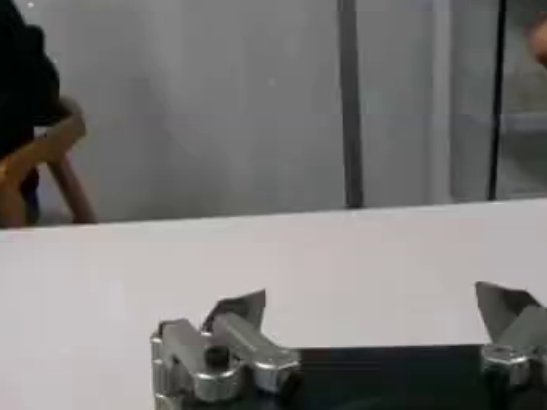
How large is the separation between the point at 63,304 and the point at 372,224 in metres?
0.309

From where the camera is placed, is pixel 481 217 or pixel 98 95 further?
pixel 98 95

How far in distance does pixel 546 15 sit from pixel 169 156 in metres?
1.332

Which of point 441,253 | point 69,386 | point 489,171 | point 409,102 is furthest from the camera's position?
point 409,102

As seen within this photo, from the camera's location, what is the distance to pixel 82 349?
0.438 m

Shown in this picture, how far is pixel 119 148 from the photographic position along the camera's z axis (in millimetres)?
1982

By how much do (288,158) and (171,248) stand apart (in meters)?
1.371

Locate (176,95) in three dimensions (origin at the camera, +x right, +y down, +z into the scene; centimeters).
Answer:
(-32.4, -37.4, 188.5)

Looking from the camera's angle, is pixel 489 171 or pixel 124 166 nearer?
pixel 489 171

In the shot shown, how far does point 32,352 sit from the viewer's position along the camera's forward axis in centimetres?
44.2

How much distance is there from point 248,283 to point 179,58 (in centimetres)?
147.7

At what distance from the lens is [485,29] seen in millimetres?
1072

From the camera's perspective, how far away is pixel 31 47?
128.2 centimetres

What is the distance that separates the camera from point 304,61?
179.2 cm

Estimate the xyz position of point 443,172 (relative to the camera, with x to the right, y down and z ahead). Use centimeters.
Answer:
(59.0, -11.1, 178.8)

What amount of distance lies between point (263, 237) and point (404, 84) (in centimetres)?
135.1

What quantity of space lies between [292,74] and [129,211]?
79.1 centimetres

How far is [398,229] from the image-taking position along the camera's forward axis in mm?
566

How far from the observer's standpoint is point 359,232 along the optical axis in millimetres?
567

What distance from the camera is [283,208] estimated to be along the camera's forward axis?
200.2cm

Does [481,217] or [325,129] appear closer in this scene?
[481,217]

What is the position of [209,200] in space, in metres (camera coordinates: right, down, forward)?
(-0.224, -0.019, 2.020)

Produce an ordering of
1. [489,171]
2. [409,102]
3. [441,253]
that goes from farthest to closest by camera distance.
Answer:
1. [409,102]
2. [489,171]
3. [441,253]
